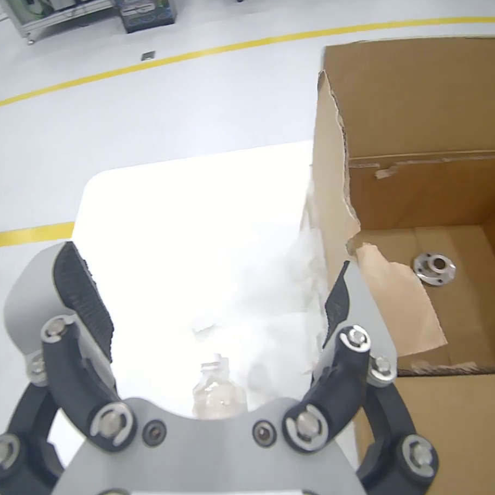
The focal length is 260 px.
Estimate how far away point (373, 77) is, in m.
0.254
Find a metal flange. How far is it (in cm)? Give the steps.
Location: (433, 269)
Endpoints: (432, 285), (436, 253)
Size in pixels = sqrt((436 - 432)^2 + (285 - 253)^2) = 32 px
True size ≈ 4.8 cm
Distance = focal length * true size / size in pixels = 260 * 4.8 / 32 = 39.0 cm
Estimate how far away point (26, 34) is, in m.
2.465
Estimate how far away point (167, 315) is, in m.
0.424
